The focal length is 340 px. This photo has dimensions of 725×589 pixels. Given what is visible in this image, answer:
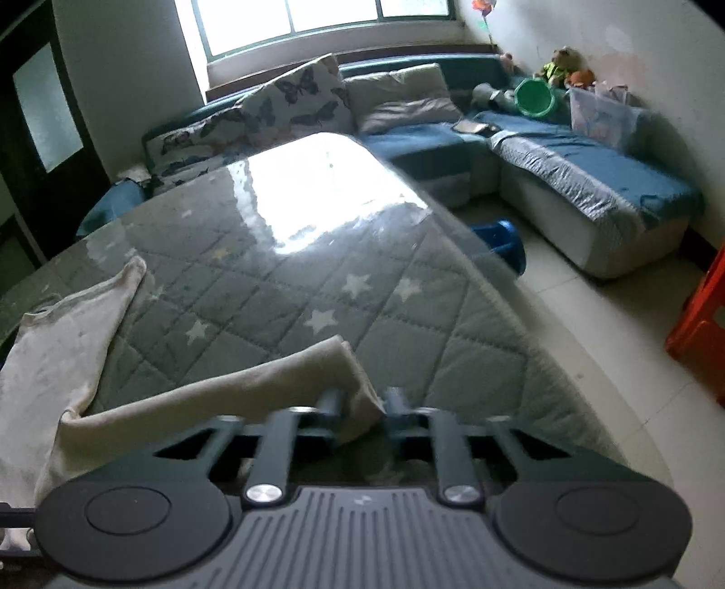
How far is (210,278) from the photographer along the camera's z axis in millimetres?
286

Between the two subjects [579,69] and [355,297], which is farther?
[579,69]

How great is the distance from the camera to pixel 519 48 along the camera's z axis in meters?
1.571

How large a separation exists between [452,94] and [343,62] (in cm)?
74.7

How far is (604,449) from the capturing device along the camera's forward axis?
0.420ft

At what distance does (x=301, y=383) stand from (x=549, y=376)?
13.3 cm

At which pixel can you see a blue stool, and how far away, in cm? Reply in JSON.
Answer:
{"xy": [503, 239], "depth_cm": 108.0}

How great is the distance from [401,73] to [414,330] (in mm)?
1911

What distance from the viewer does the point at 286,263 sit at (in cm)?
28.0

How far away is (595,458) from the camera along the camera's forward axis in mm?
59

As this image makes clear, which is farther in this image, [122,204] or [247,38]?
[247,38]

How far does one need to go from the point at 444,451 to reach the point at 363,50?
245.3 cm

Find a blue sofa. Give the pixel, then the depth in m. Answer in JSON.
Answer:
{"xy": [589, 181], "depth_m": 0.920}

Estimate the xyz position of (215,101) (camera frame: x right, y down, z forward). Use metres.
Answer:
(-0.864, -1.251, 1.551)

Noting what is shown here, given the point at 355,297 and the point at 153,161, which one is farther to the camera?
the point at 153,161

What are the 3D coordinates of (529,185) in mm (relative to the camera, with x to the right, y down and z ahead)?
(695, -542, 1210)

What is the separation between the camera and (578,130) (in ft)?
4.081

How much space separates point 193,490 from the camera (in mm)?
55

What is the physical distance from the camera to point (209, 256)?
0.315 meters
